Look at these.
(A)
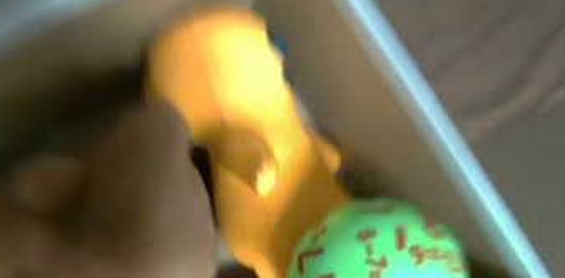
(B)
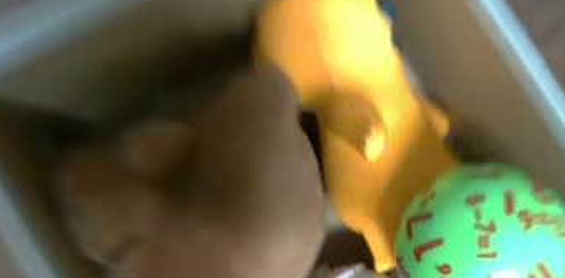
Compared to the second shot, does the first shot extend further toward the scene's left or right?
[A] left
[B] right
B
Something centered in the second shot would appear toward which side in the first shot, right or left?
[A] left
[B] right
A
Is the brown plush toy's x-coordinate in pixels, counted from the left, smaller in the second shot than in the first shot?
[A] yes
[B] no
B
